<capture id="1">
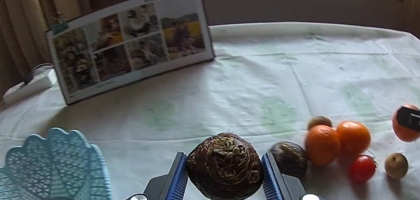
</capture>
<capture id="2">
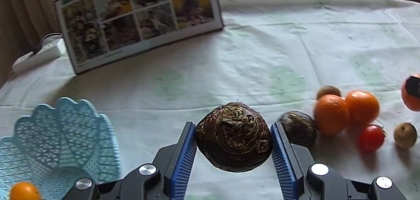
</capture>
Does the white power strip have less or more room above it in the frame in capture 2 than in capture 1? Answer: Less.
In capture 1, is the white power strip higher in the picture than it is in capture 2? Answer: No.
